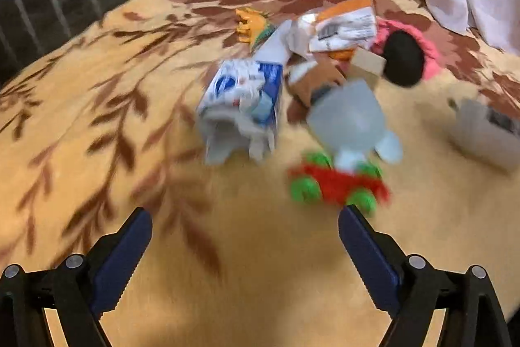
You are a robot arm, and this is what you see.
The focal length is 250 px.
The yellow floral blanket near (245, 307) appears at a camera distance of 12.0cm.
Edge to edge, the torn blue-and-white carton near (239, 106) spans 5.9cm.
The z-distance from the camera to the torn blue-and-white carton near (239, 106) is 18.2cm.
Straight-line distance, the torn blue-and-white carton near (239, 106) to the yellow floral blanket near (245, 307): 13.3cm.
